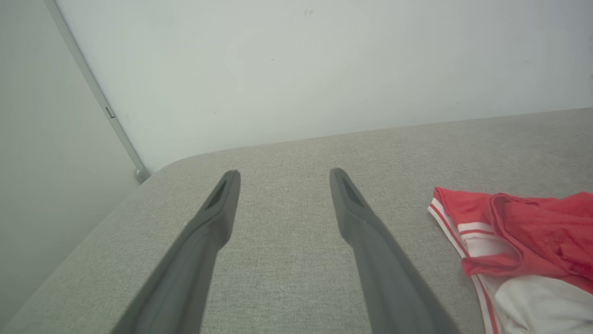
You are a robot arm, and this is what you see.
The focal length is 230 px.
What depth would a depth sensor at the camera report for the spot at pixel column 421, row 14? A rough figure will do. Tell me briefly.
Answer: 527 millimeters or so.
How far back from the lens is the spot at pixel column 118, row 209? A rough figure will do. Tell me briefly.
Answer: It's 402 millimeters away.
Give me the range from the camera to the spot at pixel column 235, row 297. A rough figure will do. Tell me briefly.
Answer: Roughly 212 millimeters from the viewpoint.
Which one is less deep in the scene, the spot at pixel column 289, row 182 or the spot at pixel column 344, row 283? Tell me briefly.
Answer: The spot at pixel column 344, row 283 is closest.
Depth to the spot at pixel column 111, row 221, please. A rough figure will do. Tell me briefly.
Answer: 372 millimeters, roughly.
